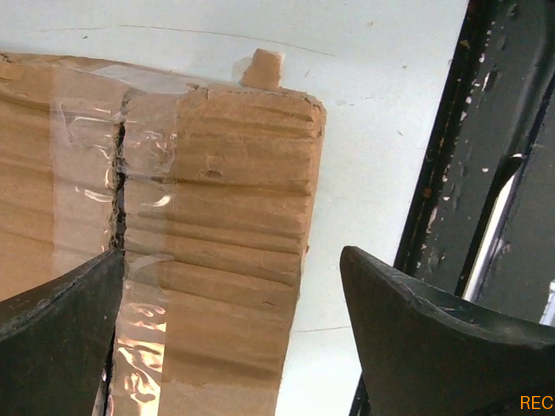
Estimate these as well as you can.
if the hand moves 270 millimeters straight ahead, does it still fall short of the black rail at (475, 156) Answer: No.
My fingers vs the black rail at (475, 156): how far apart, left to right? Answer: 205 millimeters right.
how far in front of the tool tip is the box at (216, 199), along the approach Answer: 19 millimeters.
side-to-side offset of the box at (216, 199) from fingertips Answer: 7 millimeters left.
